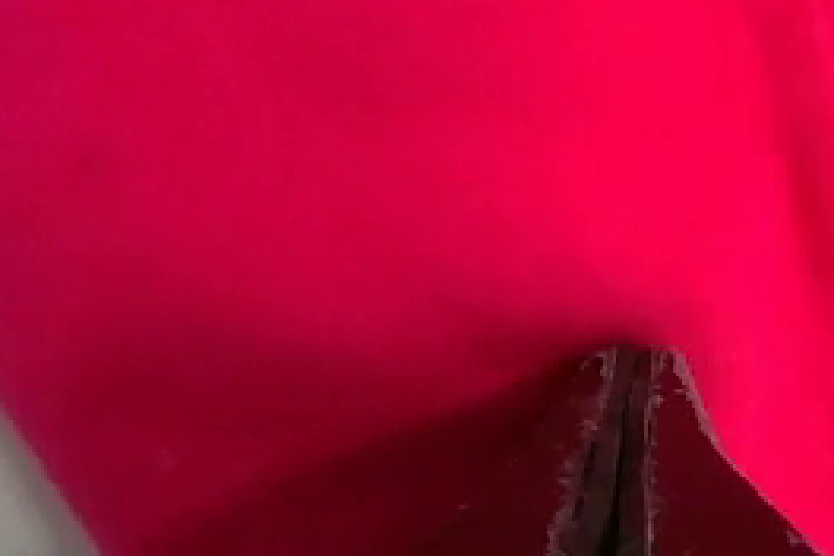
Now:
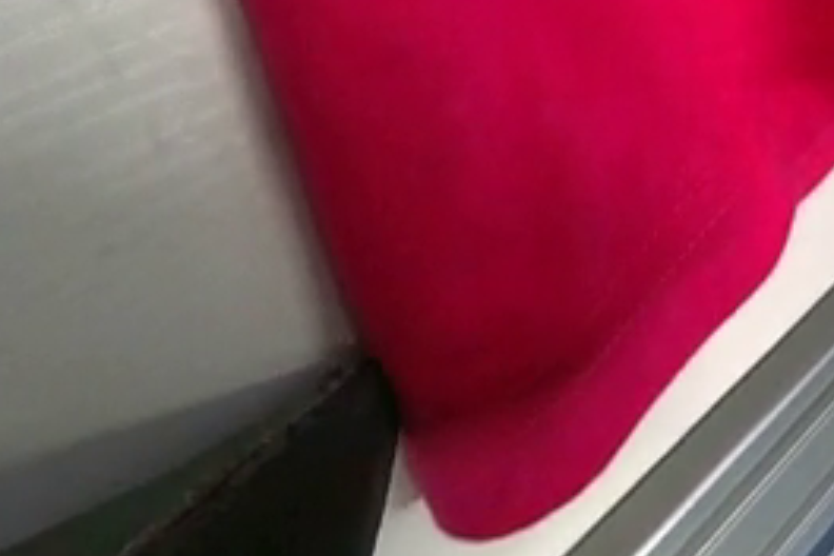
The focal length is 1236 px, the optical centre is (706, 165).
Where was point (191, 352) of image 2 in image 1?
out of view
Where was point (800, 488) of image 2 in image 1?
out of view
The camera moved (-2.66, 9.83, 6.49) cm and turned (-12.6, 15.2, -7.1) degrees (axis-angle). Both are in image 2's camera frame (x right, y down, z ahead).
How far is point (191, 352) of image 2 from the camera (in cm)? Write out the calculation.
Match in image 1: out of view, so can't triangulate
Depth ≈ 12.6 cm
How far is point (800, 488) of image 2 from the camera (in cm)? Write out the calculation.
Match in image 1: out of view, so can't triangulate
Depth ≈ 27.6 cm
